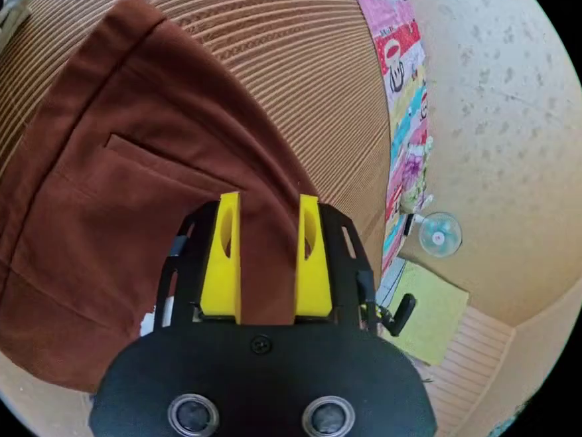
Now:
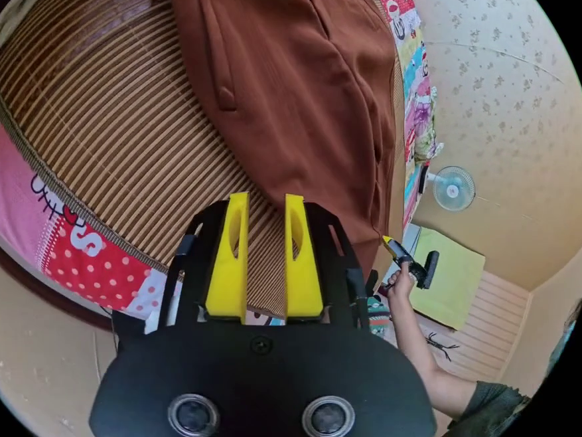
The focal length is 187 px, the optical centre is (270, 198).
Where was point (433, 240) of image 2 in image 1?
[416, 276]
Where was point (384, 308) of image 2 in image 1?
hidden
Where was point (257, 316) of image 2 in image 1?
hidden
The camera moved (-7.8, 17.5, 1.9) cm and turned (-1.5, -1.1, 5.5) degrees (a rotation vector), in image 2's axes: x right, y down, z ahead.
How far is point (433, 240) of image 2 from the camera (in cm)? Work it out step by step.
Same point in image 1: (416, 276)
Lens distortion: too large to triangulate
Depth ~ 152.0 cm
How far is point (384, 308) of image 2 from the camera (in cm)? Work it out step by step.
Same point in image 1: hidden, so can't triangulate
Depth ~ 72.4 cm
